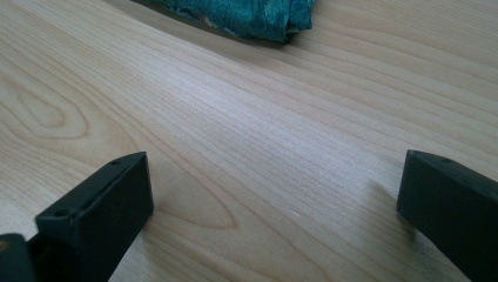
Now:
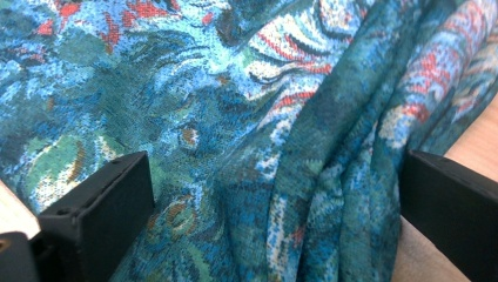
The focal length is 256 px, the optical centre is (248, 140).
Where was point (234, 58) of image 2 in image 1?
out of view
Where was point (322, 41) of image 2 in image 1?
out of view
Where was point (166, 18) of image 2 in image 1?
out of view
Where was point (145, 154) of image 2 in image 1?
on the gripper
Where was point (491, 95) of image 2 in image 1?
out of view
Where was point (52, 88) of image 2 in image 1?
out of view
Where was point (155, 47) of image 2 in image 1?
out of view
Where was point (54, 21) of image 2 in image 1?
out of view
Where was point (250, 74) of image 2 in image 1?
out of view
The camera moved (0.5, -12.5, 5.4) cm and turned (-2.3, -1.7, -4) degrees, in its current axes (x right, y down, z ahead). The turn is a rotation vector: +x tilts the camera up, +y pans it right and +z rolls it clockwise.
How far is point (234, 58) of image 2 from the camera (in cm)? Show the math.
In image 1: out of view, so can't triangulate
Depth ≈ 10.9 cm
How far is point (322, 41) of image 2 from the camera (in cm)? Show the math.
In image 1: out of view, so can't triangulate
Depth ≈ 9.3 cm
